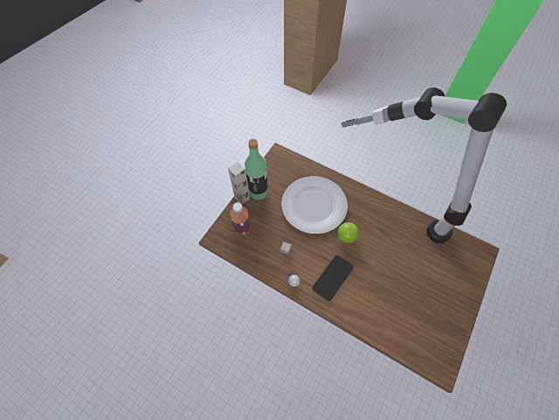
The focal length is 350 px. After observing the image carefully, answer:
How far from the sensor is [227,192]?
246.6 centimetres

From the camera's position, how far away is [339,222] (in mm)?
1316

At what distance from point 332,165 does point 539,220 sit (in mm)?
1410

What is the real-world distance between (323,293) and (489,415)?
1359mm

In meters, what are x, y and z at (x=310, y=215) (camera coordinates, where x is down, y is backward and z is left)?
(0.022, -1.343, -0.118)

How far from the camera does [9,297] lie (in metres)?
2.128

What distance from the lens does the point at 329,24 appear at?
2.548 meters

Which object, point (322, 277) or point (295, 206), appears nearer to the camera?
point (322, 277)

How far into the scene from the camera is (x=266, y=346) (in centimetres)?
198.5

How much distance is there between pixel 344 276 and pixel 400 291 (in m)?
0.194

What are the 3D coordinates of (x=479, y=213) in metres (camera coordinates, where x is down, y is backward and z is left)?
(0.021, -2.376, -1.338)

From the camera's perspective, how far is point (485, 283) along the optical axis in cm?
121.7

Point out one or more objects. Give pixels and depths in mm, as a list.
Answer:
- phone (333,277): 1223 mm
- bottle (240,220): 1206 mm
- plate (314,205): 1365 mm

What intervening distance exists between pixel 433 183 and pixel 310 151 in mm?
898

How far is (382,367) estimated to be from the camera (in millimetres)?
1930

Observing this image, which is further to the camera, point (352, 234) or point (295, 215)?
point (295, 215)

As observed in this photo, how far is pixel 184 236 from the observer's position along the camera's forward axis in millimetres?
2310

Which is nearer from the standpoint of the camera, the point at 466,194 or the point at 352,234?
the point at 466,194
